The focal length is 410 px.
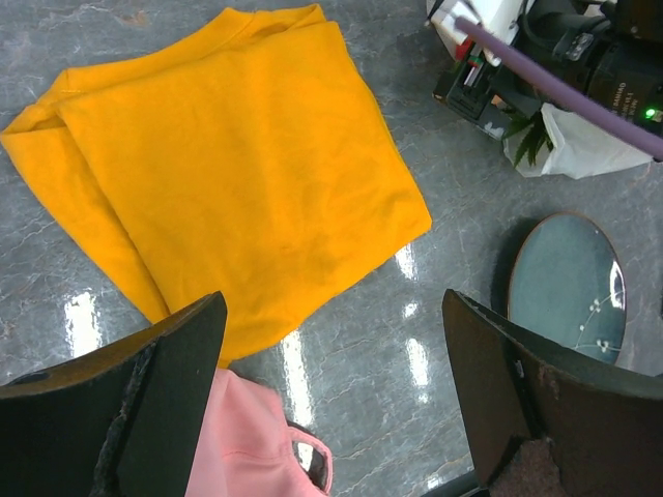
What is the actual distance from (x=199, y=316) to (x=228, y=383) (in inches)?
6.43

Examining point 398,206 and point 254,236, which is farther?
point 398,206

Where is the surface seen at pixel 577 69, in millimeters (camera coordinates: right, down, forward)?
(150, -113, 251)

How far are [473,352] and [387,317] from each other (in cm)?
26.3

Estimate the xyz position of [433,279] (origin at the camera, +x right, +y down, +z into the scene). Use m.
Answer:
(0.095, 0.029, 0.402)

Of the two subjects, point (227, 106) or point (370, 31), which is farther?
point (370, 31)

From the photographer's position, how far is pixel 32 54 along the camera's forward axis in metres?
0.266

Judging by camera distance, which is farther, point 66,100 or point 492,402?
point 66,100

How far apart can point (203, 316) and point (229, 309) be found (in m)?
0.184

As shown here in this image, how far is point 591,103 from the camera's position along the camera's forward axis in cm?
22.7

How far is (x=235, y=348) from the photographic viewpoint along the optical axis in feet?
0.982

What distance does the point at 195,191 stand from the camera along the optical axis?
294mm

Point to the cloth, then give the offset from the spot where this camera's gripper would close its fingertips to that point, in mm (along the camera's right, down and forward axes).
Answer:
(227, 166), offset (-81, -82, 156)

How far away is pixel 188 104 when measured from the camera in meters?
0.296

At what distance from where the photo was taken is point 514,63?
252 mm

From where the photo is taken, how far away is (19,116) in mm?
257

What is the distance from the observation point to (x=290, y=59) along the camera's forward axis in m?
0.331

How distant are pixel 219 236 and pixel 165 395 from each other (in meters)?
0.214
